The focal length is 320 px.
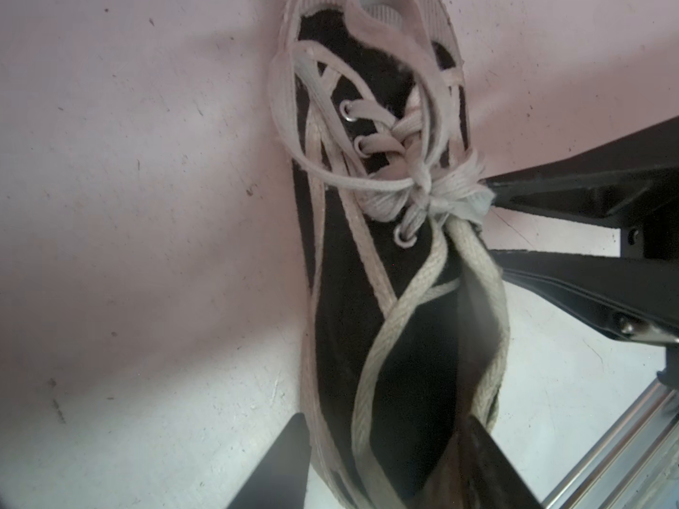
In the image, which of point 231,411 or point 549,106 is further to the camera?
point 549,106

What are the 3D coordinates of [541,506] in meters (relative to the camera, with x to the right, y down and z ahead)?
(0.040, 0.047, 0.059)

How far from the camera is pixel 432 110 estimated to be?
0.340ft

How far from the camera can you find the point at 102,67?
0.141 m

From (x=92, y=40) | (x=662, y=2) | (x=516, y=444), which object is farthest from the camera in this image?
(x=662, y=2)

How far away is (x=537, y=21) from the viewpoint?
0.203 metres

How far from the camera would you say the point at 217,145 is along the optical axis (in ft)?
0.497

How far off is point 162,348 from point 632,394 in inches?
13.38

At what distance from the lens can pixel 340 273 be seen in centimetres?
12.5

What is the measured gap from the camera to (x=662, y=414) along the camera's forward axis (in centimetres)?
24.9

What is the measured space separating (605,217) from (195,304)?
190mm

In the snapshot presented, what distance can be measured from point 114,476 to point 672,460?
16.19 inches

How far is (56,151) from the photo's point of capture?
0.454 feet

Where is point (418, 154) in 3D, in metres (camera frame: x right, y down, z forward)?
(0.029, -0.033, 0.111)

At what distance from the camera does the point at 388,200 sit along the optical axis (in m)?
0.112

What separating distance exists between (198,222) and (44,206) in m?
0.052

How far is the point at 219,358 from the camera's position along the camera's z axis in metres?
0.156

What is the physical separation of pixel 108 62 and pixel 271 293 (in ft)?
0.362

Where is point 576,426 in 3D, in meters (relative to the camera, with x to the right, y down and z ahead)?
(0.181, 0.122, 0.222)

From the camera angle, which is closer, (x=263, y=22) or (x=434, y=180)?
(x=434, y=180)

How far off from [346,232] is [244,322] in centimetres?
7.0

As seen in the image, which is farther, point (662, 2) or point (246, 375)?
point (662, 2)

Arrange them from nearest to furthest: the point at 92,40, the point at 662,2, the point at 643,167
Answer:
the point at 643,167
the point at 92,40
the point at 662,2
